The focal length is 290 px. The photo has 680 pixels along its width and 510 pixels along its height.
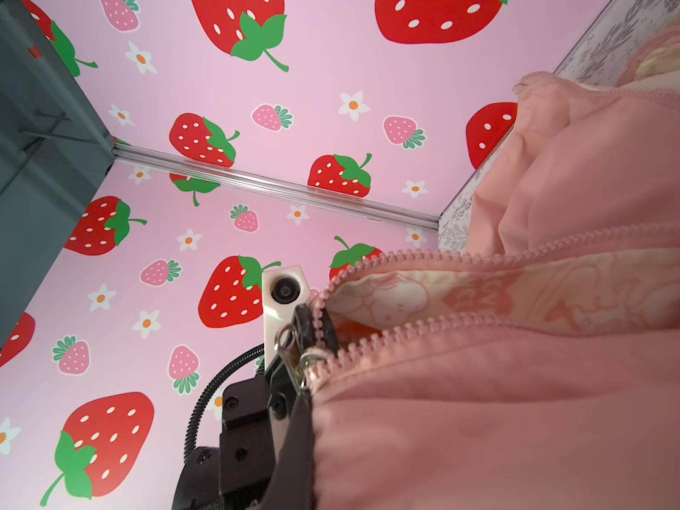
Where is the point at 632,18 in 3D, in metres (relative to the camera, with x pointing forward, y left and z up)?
(0.328, -0.308, 0.236)

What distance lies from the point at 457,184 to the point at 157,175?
32.32 inches

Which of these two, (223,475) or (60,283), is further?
(60,283)

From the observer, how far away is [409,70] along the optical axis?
0.50 m

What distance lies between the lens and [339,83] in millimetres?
538

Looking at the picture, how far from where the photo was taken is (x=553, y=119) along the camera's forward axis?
0.32m

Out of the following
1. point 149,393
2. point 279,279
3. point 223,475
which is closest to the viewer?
point 223,475

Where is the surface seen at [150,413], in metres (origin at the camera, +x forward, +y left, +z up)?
(0.569, 0.397, -0.310)

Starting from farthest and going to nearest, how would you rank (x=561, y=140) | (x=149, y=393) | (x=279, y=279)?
(x=149, y=393) → (x=561, y=140) → (x=279, y=279)

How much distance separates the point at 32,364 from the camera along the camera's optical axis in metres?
0.57

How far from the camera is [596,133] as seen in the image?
10.39 inches

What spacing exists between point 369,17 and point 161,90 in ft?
1.58

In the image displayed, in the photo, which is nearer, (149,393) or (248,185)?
(149,393)

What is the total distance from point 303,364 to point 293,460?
1.26 inches

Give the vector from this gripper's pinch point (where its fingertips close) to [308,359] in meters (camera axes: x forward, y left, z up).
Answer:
(0.001, 0.001, 0.016)

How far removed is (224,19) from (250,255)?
0.47m

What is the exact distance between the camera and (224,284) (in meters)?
0.69

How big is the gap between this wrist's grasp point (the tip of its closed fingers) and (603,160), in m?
0.30

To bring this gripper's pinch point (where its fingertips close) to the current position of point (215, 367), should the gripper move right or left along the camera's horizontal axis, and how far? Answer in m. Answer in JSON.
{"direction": "left", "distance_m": 0.271}

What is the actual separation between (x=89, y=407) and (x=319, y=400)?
0.74 m

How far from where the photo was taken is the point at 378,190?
2.531ft

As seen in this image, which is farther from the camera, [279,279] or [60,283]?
[60,283]

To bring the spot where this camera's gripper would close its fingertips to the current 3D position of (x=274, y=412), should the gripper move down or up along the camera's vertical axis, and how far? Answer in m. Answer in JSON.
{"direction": "down", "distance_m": 0.025}

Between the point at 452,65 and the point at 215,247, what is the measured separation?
24.88 inches

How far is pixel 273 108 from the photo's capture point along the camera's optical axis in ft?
1.99

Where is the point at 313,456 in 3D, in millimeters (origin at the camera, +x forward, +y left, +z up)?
(70, 7, -46)

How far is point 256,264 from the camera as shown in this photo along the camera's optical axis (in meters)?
0.73
